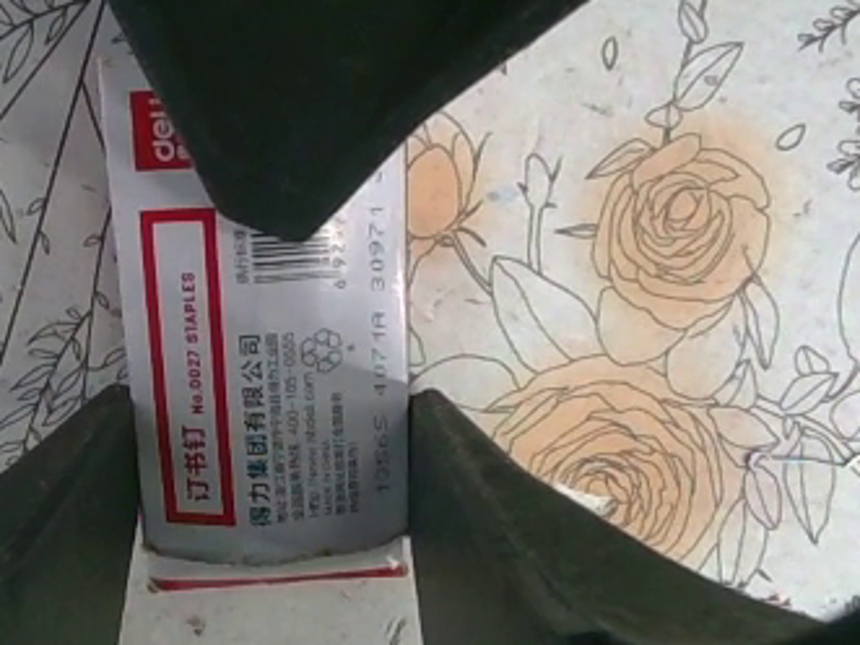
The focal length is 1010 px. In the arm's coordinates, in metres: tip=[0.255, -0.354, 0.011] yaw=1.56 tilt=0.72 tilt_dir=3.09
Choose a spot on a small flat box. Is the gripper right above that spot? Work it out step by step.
Small flat box: pixel (250, 396)
Going straight down, the gripper lands at: (268, 405)
Gap right in the picture ≈ -0.003 m
Gap up in the picture ≈ 0.006 m
Picture right, in the arm's axes = (cos(yaw), sin(yaw)) = (cos(1.56), sin(1.56)) = (0.011, 1.000)
Picture up, in the arm's axes = (-sin(yaw), cos(yaw)) = (-1.000, 0.011)
Move = gap right × picture right + gap up × picture up = -0.003 × (0.011, 1.000) + 0.006 × (-1.000, 0.011) = (-0.006, -0.003) m
New position = tip + move = (0.255, -0.354) + (-0.006, -0.003) = (0.249, -0.357) m
Length of the move = √((-0.006)² + (-0.003)²) = 0.007 m
Lined up (within 0.02 m)? 0.007 < 0.02, so yes
